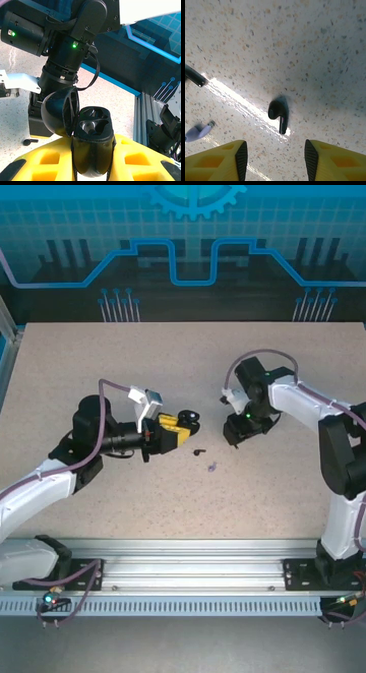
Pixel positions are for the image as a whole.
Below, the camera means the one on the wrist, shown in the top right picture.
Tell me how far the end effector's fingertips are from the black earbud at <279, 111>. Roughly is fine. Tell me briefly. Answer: The separation between the fingertips and the black earbud at <279, 111> measures 0.03 m.
